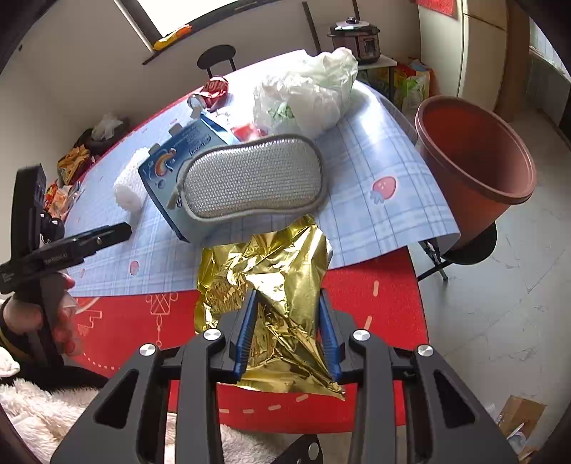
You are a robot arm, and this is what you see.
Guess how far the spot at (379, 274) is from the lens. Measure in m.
About 0.180m from the camera.

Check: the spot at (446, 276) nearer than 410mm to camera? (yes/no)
No

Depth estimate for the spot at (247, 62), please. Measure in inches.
That's 42.4in.

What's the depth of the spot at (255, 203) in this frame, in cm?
21.6cm, roughly.

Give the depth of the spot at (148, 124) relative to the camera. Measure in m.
Somewhere near 0.579m.

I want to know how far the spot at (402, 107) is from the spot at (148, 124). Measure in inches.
Roughly 59.4in.

